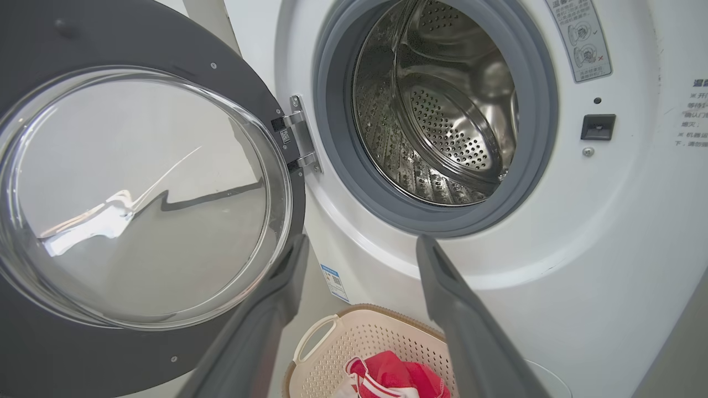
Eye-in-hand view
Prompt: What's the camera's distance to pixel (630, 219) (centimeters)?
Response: 21.0

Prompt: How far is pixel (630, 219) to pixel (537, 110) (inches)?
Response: 4.5

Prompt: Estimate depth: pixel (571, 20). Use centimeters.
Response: 19.0

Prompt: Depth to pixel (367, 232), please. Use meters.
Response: 0.477

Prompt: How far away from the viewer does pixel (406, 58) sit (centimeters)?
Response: 57.3

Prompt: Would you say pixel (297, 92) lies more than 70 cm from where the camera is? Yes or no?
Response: no

